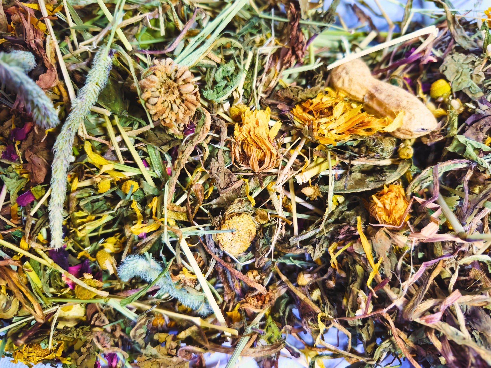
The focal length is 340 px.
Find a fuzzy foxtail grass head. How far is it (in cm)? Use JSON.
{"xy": [69, 138], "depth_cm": 11.3}
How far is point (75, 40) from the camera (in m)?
0.133
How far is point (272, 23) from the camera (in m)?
0.140
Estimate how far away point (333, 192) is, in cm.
14.2
